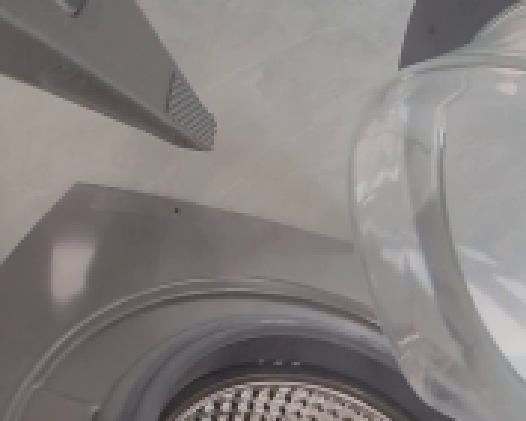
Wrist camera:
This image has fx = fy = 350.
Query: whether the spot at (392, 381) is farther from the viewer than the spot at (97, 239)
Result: No
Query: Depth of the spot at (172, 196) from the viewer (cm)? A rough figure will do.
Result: 60 centimetres
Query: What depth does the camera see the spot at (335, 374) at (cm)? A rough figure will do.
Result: 35 centimetres
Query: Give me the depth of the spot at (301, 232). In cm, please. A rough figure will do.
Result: 62 centimetres
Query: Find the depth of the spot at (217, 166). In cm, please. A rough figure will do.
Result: 60 centimetres
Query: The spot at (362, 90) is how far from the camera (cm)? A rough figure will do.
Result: 58 centimetres
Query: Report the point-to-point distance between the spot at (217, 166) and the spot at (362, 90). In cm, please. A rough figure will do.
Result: 27 centimetres
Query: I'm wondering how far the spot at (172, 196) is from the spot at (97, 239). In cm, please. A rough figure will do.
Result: 22 centimetres
